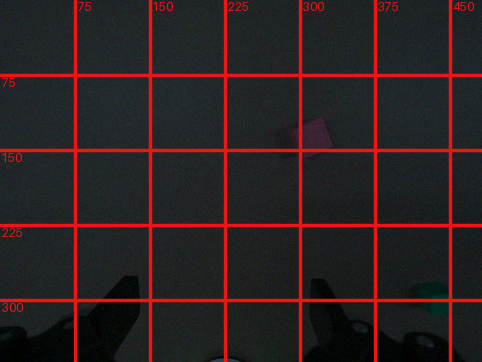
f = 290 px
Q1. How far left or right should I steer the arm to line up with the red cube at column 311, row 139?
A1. right 0.137 m

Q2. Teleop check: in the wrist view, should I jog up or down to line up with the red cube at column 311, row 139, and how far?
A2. up 0.112 m

